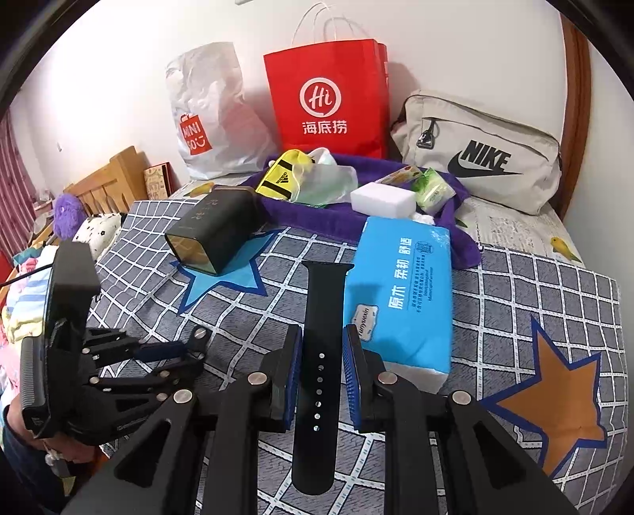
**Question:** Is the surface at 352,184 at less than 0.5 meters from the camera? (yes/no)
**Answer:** Yes

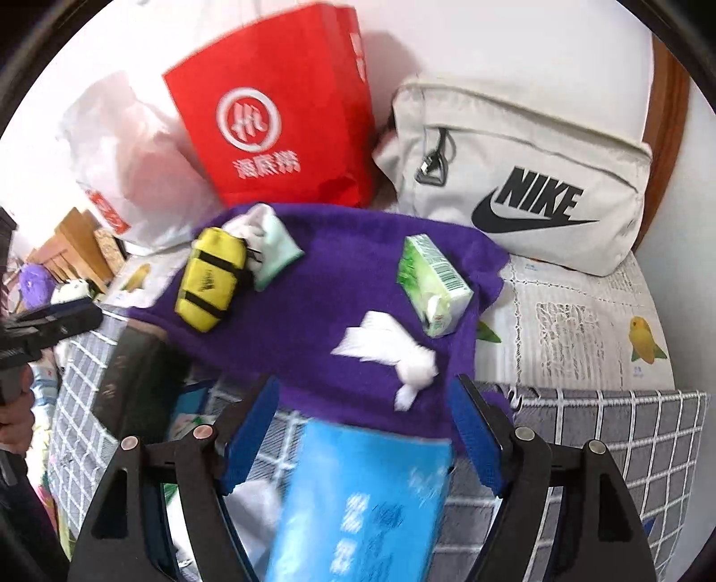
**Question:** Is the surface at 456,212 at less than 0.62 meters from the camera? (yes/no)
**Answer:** Yes

